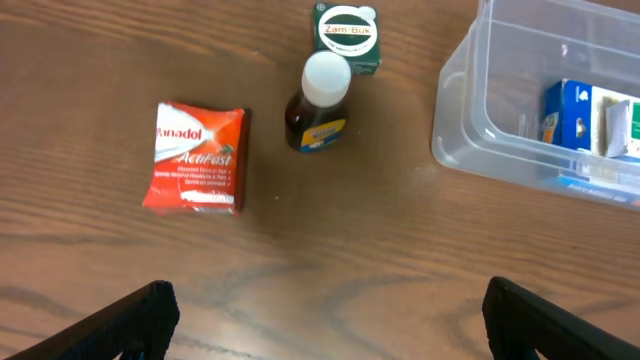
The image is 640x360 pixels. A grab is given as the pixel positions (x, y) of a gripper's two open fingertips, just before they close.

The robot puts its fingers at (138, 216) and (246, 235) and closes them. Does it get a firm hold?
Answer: No

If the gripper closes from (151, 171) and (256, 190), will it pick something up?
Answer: Yes

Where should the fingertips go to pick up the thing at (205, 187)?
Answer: [[152, 160], [256, 166]]

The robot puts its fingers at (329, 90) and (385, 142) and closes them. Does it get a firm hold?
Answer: No

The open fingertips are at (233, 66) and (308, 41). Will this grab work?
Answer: No

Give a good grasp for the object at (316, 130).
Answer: [[292, 73], [348, 125]]

